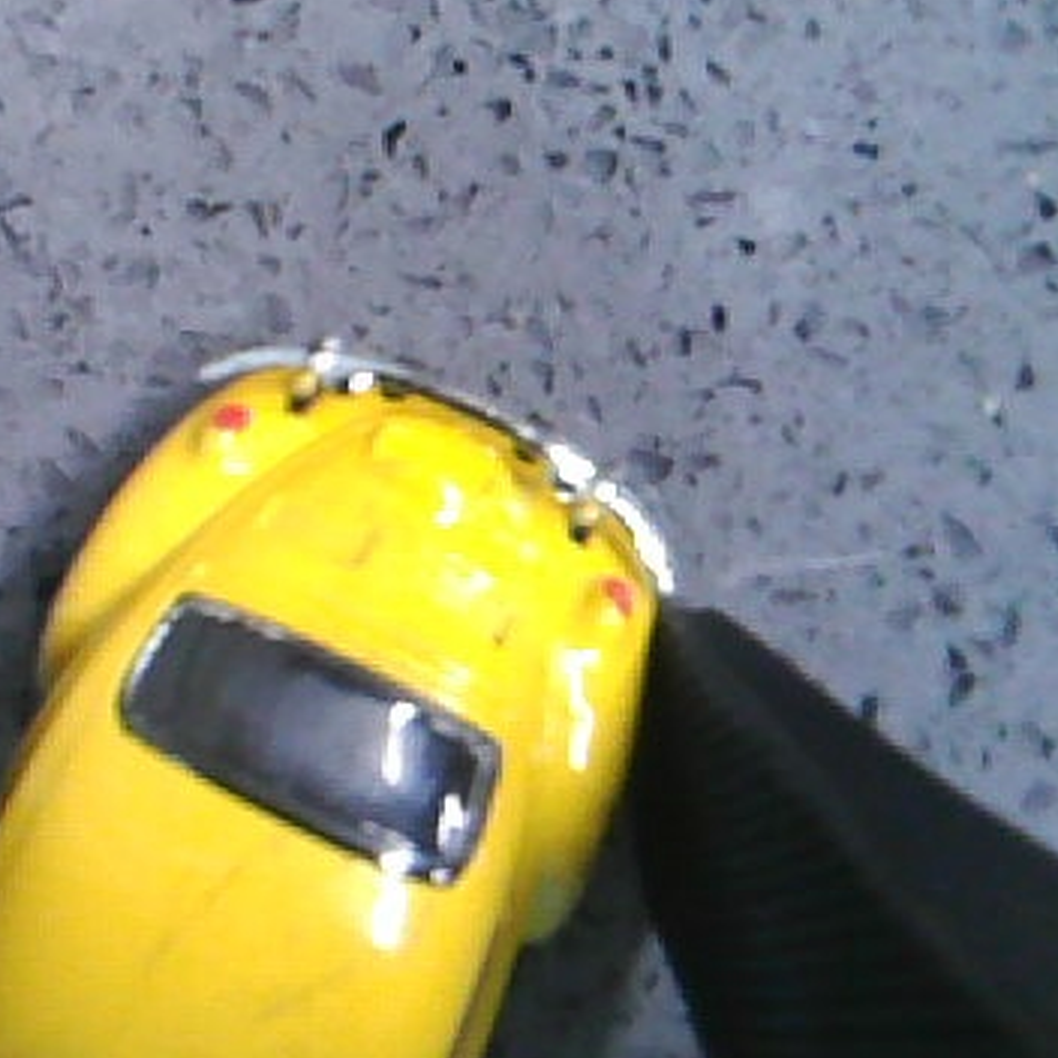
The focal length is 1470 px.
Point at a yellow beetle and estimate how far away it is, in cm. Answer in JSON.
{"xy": [341, 665], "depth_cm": 9.8}
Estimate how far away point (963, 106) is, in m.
0.124
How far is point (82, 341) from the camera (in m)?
0.141
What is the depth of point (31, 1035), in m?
0.092
